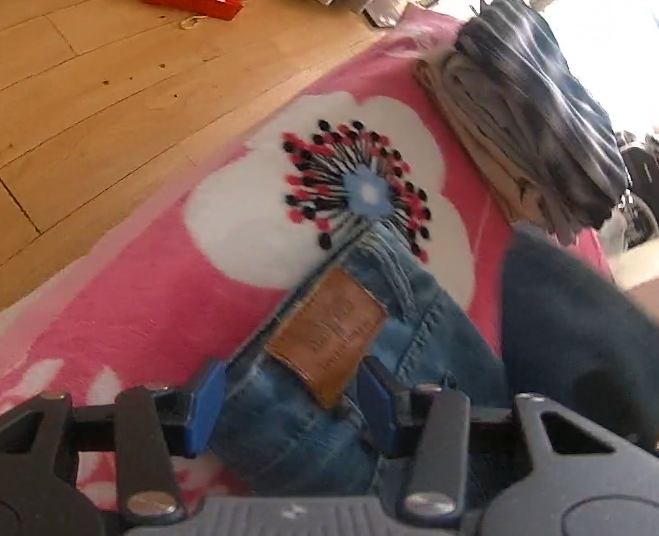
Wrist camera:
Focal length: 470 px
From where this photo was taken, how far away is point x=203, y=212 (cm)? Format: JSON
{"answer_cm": 25}
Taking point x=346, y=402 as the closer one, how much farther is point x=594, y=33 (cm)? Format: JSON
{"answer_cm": 220}
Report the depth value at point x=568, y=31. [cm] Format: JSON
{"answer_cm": 243}
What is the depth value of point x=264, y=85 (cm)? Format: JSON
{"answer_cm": 102}
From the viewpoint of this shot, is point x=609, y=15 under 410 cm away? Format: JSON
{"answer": true}
